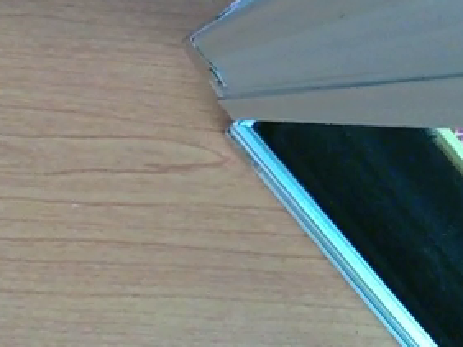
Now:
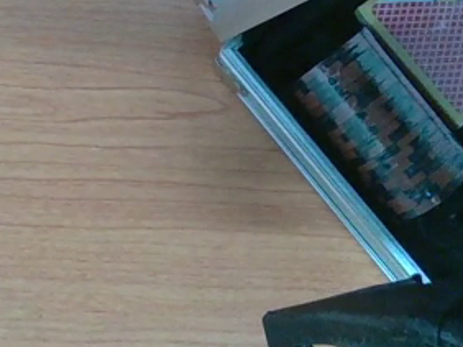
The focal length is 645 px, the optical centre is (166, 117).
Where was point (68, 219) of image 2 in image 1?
[45, 284]
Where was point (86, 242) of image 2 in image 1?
[65, 310]
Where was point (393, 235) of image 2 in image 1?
[408, 318]
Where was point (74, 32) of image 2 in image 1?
[56, 72]
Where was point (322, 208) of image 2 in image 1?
[329, 274]
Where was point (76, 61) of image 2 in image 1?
[57, 105]
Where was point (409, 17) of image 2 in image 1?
hidden
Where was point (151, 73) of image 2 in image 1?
[142, 120]
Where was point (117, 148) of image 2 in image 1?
[101, 205]
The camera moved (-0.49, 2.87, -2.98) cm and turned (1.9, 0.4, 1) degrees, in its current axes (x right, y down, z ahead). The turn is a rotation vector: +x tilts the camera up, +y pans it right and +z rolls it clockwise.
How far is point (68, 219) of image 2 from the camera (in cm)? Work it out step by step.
In image 1: (45, 284)
Lens distortion: small
Without the rotation = (45, 284) rotated by (-1.9, -0.4, -1) degrees = (42, 309)
Disparity in y = 309 - 219 = 90 px
Pixels from centre = 309 - 117 = 192 px
Depth = (focal length · move down - pixels from centre · move ahead) / disparity = (645 · 2.87 - 192 · (-2.98)) / 90 = (1851.15 - (-572.16)) / 90 = 2423.31 / 90 = 26.9 cm
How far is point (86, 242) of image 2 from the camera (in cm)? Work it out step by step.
In image 1: (65, 310)
Lens distortion: small
Without the rotation = (65, 310) rotated by (-1.9, -0.4, -1) degrees = (63, 336)
Disparity in y = 336 - 242 = 94 px
Pixels from centre = 336 - 117 = 219 px
Depth = (focal length · move down - pixels from centre · move ahead) / disparity = (645 · 2.87 - 219 · (-2.98)) / 94 = (1851.15 - (-652.62)) / 94 = 2503.77 / 94 = 26.6 cm
